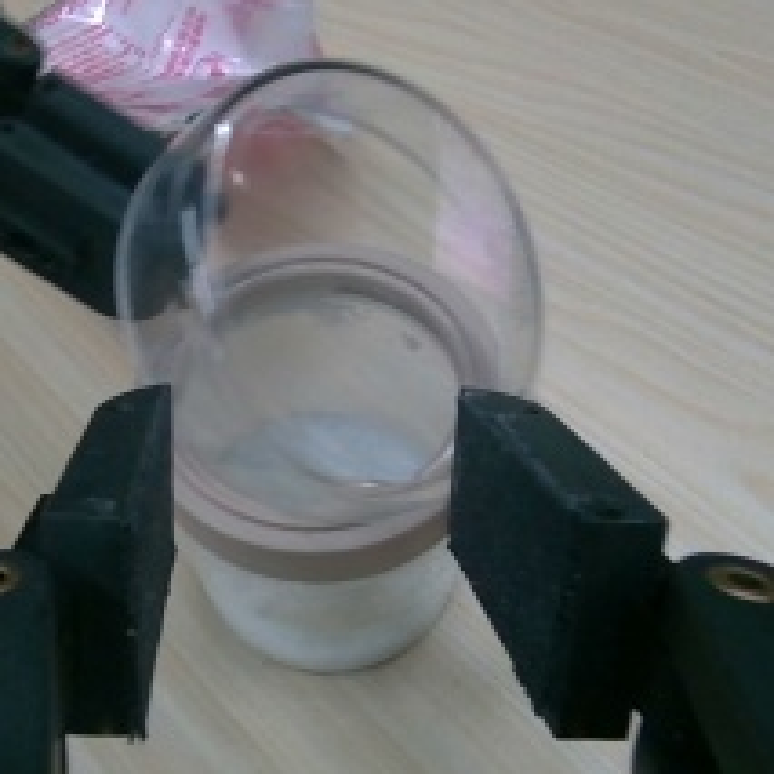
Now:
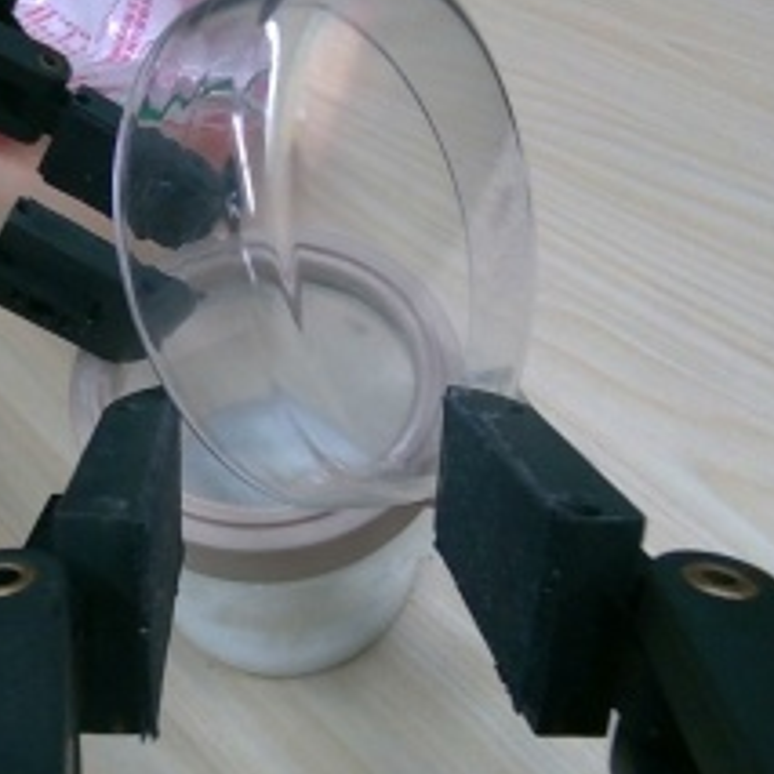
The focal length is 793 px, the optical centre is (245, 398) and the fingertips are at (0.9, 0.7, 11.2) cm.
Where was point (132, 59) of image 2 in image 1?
[186, 75]
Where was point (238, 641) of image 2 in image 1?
[281, 637]
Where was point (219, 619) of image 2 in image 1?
[262, 615]
